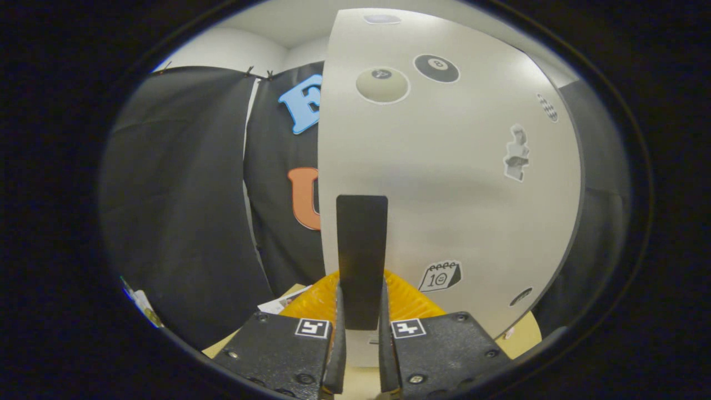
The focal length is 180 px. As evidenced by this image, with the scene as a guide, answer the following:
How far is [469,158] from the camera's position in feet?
0.444

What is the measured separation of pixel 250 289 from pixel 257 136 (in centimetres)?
110.0

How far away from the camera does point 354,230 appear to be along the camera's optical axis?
11.2 centimetres

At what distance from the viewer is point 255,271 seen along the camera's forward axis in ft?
3.113

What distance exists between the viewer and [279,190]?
35.66 inches

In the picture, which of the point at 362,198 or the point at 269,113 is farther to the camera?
the point at 269,113

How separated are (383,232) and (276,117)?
108.4cm

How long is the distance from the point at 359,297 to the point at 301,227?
83.5 cm

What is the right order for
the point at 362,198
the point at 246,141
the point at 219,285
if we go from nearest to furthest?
the point at 362,198 → the point at 219,285 → the point at 246,141

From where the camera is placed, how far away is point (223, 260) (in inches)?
30.54

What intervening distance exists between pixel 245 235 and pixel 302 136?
0.725m

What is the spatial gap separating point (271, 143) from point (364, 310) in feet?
3.431

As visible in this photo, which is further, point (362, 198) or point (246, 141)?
point (246, 141)

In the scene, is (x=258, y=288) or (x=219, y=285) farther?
(x=258, y=288)

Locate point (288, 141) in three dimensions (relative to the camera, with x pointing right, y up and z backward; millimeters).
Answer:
(-385, 399, -858)

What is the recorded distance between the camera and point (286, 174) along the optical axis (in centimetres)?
88.4

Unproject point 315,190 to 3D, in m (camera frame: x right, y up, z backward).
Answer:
(-0.219, 0.091, -0.851)

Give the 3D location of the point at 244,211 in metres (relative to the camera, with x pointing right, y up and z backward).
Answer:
(-0.691, -0.031, -0.921)

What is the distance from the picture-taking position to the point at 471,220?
14.6 cm

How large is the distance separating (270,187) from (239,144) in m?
0.385

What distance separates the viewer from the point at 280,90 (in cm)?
81.1

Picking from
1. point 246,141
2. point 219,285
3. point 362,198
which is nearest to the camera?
point 362,198

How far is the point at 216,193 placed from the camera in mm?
754
